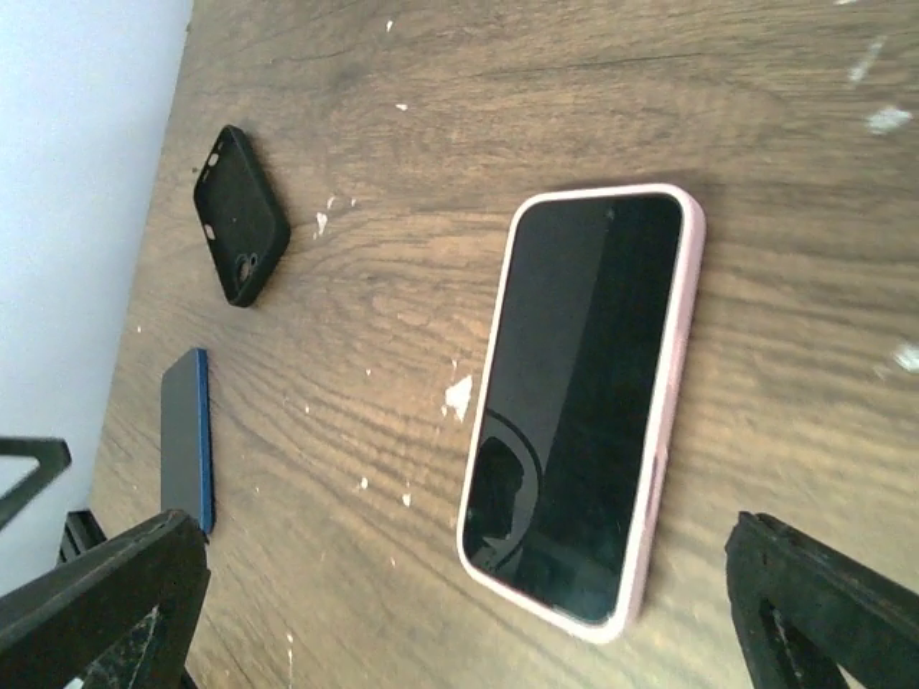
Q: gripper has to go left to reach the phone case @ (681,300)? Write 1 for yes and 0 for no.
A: 0
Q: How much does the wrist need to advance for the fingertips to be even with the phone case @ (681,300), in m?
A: 0.094
